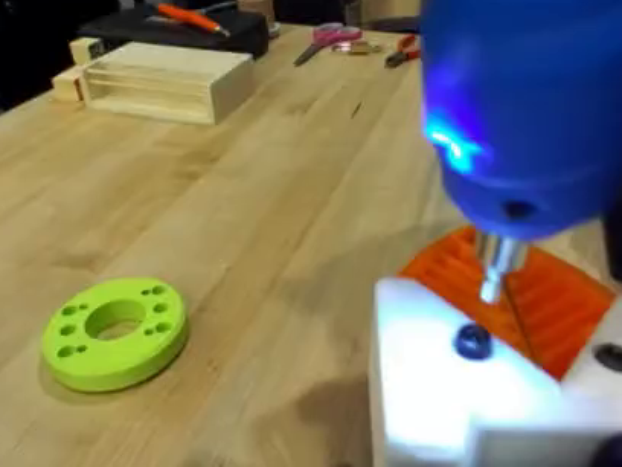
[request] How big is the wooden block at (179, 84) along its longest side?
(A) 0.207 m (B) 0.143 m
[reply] (A) 0.207 m
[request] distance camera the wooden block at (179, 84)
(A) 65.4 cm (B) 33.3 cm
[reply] (A) 65.4 cm
